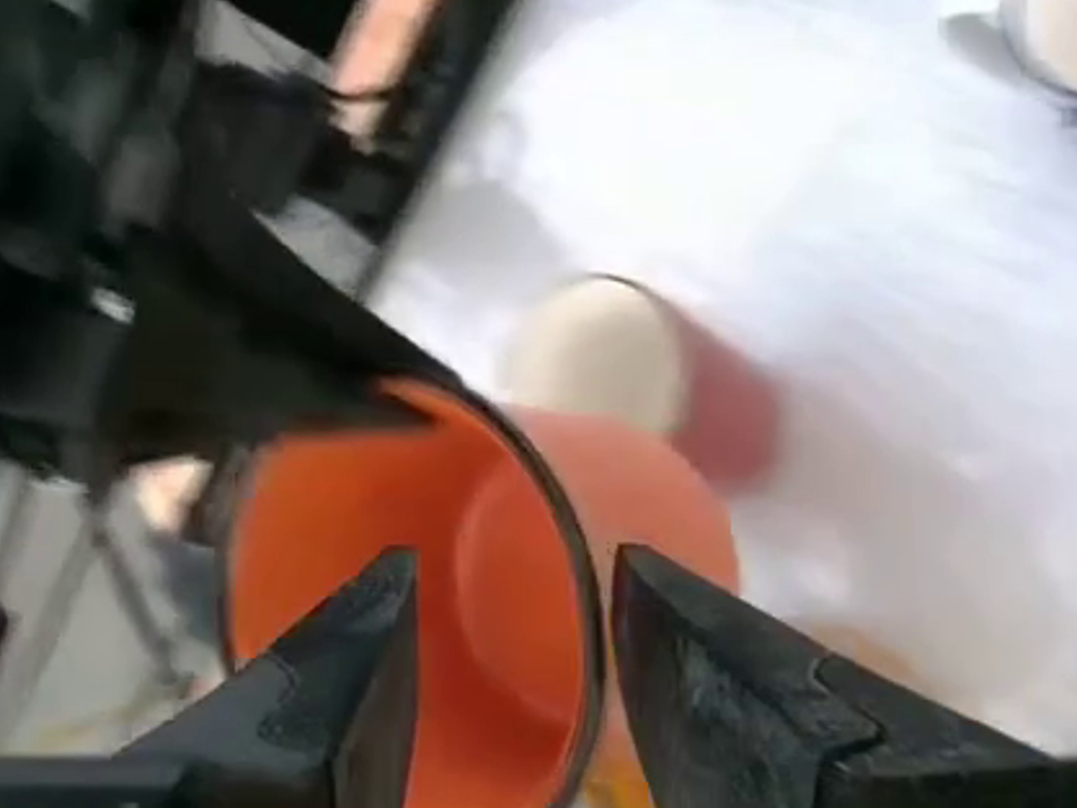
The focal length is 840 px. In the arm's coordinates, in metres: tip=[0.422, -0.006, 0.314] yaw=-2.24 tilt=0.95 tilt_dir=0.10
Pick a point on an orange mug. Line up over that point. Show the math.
Orange mug: pixel (437, 504)
Where the gripper would land: (1040, 654)
Gap right in the picture ≈ -0.093 m
Gap up in the picture ≈ 0.037 m
Picture right, in the arm's axes = (cos(yaw), sin(yaw)) = (cos(-2.24), sin(-2.24)) = (-0.620, -0.784)
Picture up, in the arm's axes = (-sin(yaw), cos(yaw)) = (0.784, -0.620)
Move = gap right · picture right + gap up · picture up = -0.093 · (-0.620, -0.784) + 0.037 · (0.784, -0.620) = (0.087, 0.050) m
Target = tip + move = (0.422, -0.006) + (0.087, 0.050) = (0.509, 0.044) m
Distance to move = √(0.087² + 0.050²) = 0.100 m
Lined up already (within 0.02 m)? 0.100 ≥ 0.02, so no
